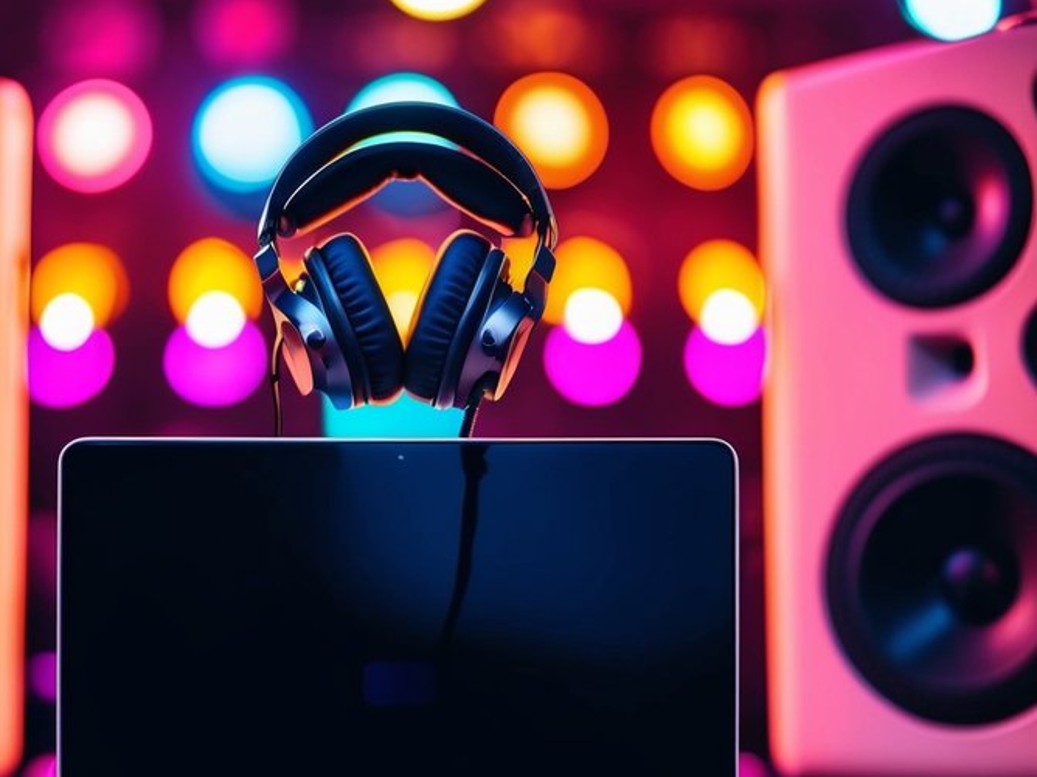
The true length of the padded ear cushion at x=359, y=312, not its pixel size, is 0.09m.
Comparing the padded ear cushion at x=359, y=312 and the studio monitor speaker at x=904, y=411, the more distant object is the studio monitor speaker.
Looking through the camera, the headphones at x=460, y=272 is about 1.35m away.
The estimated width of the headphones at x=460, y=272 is 0.17m.
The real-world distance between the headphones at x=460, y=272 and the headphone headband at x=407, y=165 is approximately 0.07m.
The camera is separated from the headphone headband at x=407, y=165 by 1.35m.
